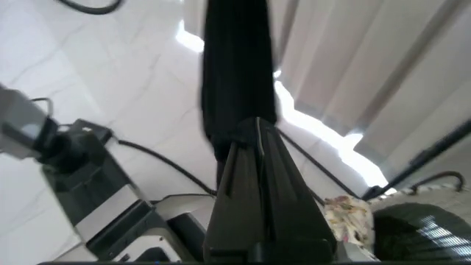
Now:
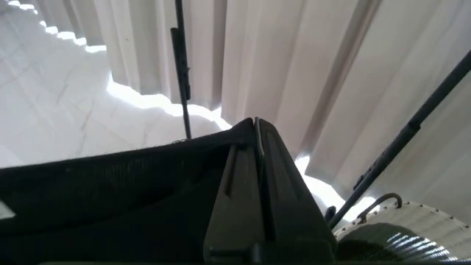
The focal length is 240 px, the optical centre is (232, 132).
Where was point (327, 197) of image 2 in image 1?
[370, 177]
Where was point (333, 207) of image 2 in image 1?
[377, 187]
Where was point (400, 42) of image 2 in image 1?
out of view
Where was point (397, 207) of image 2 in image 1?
[457, 190]
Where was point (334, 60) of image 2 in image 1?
[422, 28]
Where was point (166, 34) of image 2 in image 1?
out of view
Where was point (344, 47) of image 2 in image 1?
[439, 13]
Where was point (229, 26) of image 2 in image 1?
out of view
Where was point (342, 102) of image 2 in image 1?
[418, 77]
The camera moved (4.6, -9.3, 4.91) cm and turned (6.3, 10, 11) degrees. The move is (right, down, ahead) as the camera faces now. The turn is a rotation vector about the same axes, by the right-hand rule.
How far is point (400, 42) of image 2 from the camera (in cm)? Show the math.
Same point in image 1: out of view, so can't triangulate
Depth ≈ 72.6 cm
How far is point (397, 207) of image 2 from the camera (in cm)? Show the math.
Same point in image 1: (457, 190)
Lens distortion: too large to triangulate
Depth ≈ 68.8 cm
